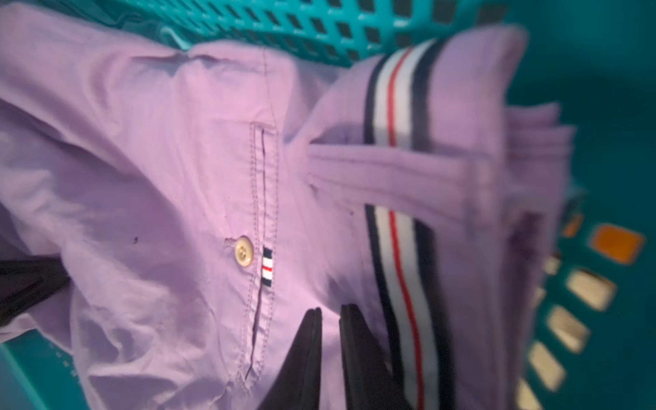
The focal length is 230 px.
Distance from the fingertips to the striped waistband @ <393, 142>: 7.3 centimeters.
